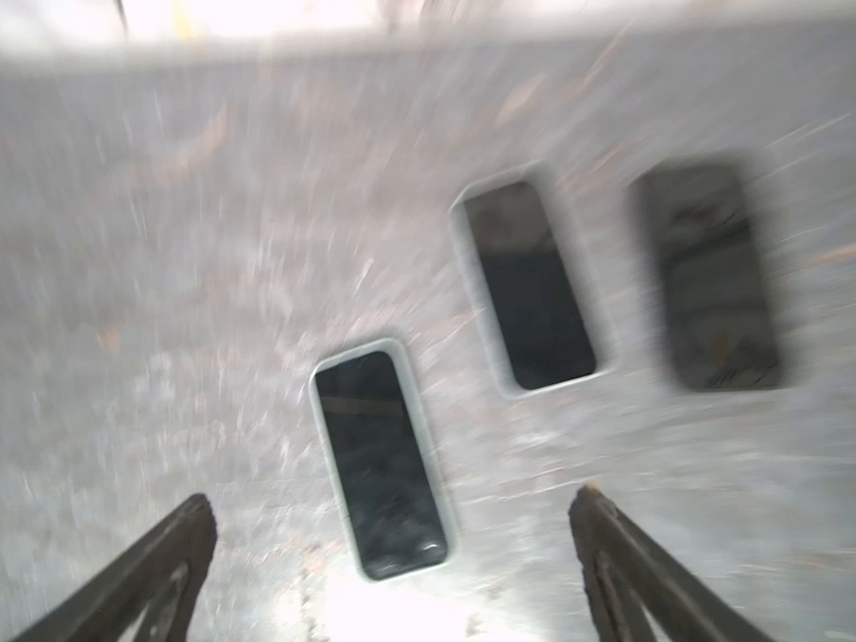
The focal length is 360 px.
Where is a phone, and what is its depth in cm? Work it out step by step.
Position in the image: (370, 420)
Edges: (337, 473), (420, 449)
Size in pixels = √((420 - 337)² + (473 - 449)²) = 86 px
Real size ≈ 6.7 cm
Depth = focal length × real size / size in pixels = 360 × 6.7 / 86 = 28.0 cm
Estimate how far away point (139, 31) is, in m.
0.396
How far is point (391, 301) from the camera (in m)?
0.291
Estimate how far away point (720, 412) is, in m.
0.243
